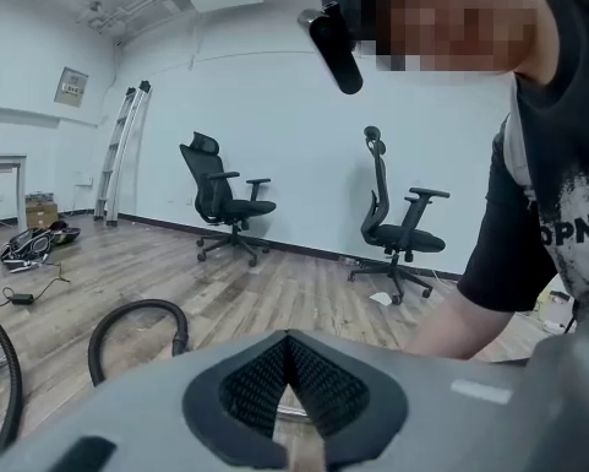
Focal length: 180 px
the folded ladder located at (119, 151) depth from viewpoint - 5.3 feet
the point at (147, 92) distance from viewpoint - 5.4 feet
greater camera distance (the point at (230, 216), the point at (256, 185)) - the point at (256, 185)
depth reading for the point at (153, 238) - 5.1 feet
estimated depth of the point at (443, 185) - 5.1 feet
